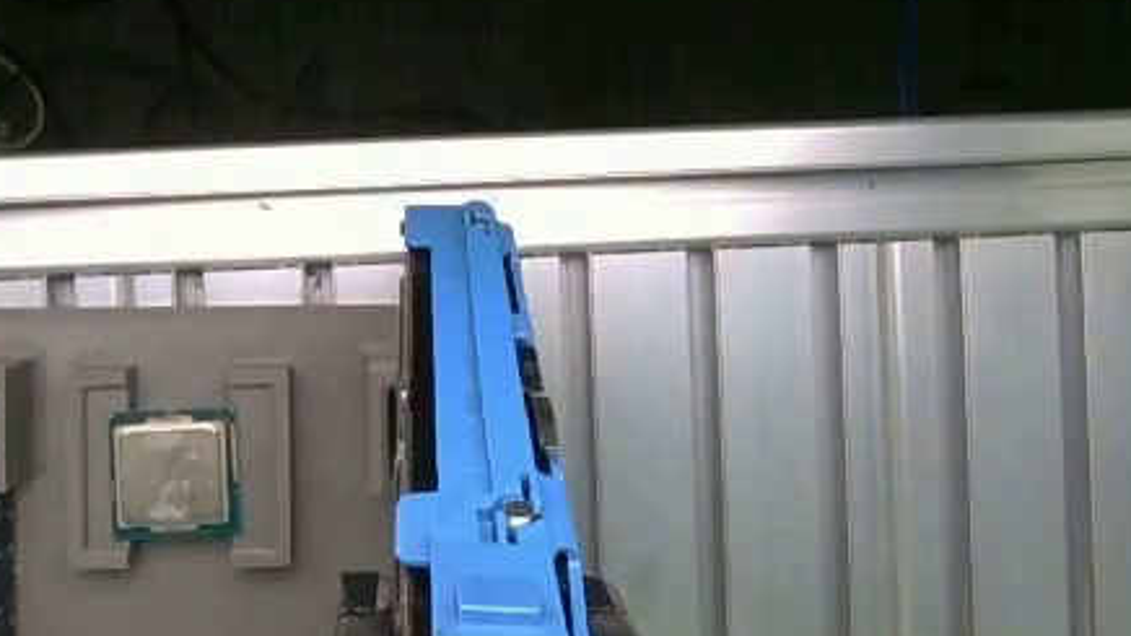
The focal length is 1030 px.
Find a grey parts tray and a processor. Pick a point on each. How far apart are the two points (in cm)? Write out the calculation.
Grey parts tray: at (320, 419), depth ≈ 31.2 cm
Processor: at (177, 476), depth ≈ 29.9 cm
Offset in the image plane ≈ 4.3 cm
Depth offset = 31.2 - 29.9 = 1.3 cm
Distance = √(offset in the image plane² + depth offset²) = √(4.3² + 1.3²) = 4.5 cm
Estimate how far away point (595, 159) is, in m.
0.32
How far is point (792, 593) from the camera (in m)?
0.33
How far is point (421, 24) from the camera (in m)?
1.15
